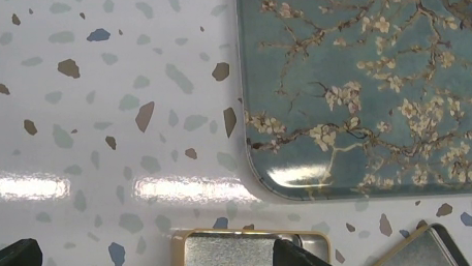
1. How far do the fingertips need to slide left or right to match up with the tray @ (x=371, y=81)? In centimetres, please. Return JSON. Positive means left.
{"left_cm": -19.1}
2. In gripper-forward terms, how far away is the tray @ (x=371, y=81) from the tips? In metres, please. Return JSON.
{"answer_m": 0.235}
